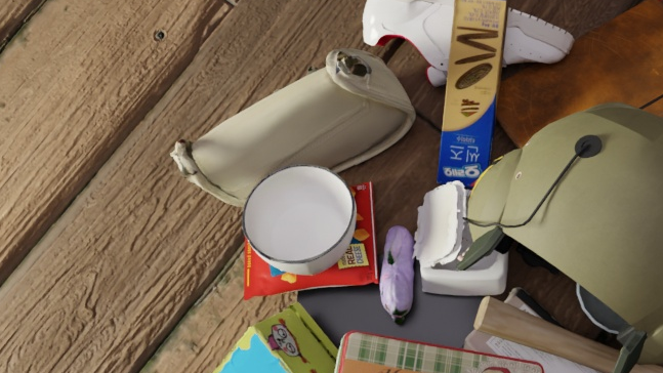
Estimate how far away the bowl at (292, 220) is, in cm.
97.8
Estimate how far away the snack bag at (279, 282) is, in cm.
103.1
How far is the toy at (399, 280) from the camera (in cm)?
99.9
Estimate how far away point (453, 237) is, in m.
0.933
